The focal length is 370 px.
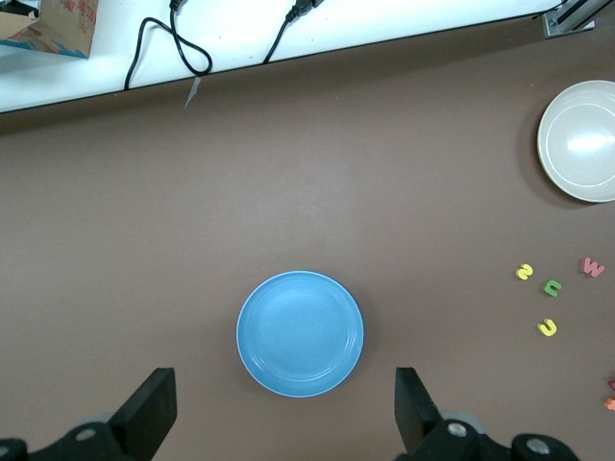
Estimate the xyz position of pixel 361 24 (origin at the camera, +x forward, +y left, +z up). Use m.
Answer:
(0.613, -0.085, 0.349)

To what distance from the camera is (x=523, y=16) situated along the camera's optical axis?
620 millimetres

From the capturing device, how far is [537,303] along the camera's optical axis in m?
0.612

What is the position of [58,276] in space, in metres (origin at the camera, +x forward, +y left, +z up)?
(0.597, 0.408, -0.067)

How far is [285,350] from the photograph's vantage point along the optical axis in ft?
1.956

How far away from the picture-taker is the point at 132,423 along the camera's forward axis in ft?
0.375

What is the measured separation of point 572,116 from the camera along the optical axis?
2.014 feet

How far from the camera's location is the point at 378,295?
23.90 inches

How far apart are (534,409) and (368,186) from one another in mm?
459

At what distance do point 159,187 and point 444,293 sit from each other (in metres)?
0.496

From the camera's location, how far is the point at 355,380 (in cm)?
60.4

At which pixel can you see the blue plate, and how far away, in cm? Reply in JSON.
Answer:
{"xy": [300, 332], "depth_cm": 59.8}

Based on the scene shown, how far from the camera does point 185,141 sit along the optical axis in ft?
1.984

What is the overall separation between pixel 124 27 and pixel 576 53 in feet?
2.469

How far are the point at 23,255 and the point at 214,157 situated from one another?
1.140 feet
